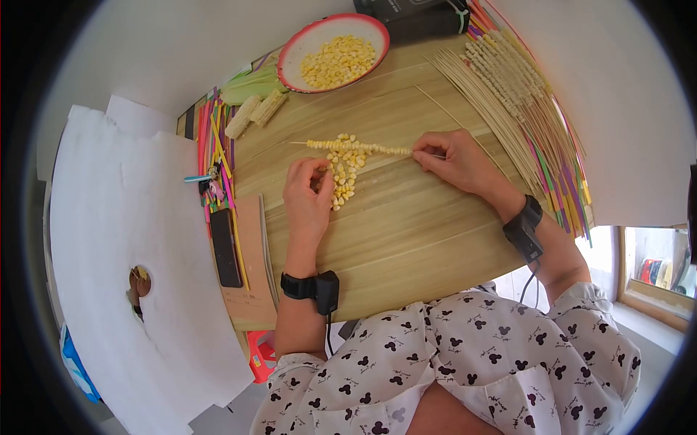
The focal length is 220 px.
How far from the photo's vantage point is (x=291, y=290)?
31.1 cm

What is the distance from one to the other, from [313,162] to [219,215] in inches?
9.67

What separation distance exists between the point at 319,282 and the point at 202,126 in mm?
463

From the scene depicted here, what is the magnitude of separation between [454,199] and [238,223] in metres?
0.39

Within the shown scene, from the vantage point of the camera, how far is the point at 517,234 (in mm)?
226

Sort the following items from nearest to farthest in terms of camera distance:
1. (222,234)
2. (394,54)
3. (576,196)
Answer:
(576,196)
(394,54)
(222,234)

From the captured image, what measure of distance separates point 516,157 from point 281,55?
1.542 ft

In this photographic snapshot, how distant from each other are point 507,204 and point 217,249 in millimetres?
529

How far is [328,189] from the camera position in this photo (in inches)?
12.99

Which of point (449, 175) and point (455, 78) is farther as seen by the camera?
point (455, 78)

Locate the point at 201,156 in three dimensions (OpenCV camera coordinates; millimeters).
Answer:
(-375, -134, 391)

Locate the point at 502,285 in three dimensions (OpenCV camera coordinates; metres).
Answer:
(0.684, 0.352, 0.925)

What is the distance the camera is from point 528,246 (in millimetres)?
228

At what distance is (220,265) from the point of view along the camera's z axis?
15.24 inches

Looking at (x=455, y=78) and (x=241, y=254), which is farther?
(x=241, y=254)

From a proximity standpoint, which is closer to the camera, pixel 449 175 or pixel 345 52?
pixel 449 175

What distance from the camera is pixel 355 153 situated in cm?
35.0

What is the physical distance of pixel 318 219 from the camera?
1.018 ft

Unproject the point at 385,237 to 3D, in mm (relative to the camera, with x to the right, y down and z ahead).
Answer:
(29, 34, 342)

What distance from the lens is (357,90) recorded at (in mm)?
353

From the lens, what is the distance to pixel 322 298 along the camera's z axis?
0.31 meters

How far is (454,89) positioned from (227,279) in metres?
0.57

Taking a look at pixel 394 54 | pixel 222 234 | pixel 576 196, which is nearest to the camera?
pixel 576 196
